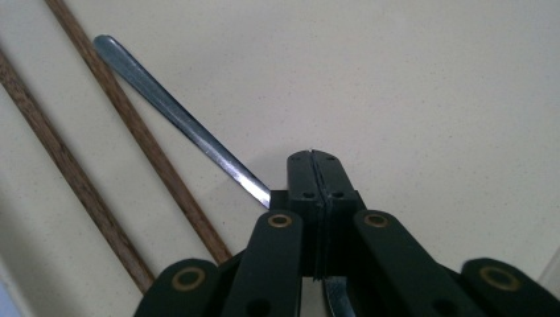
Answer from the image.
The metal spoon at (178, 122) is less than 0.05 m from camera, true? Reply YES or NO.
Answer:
NO
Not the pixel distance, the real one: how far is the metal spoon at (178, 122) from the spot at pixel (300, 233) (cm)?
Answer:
8.0 cm
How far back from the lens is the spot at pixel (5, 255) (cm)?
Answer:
9.8 cm
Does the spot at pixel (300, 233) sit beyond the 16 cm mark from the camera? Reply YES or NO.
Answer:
NO
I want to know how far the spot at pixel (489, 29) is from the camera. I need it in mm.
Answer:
153 mm
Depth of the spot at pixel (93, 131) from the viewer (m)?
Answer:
0.119 m
